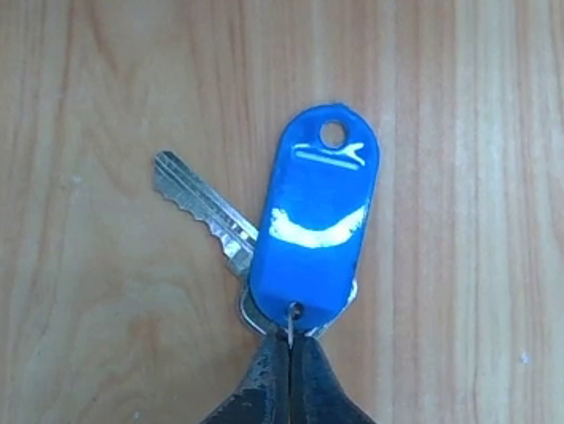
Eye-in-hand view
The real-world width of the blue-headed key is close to 2.2 centimetres.
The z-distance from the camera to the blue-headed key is 14.9 centimetres.
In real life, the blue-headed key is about 5.0 centimetres long.
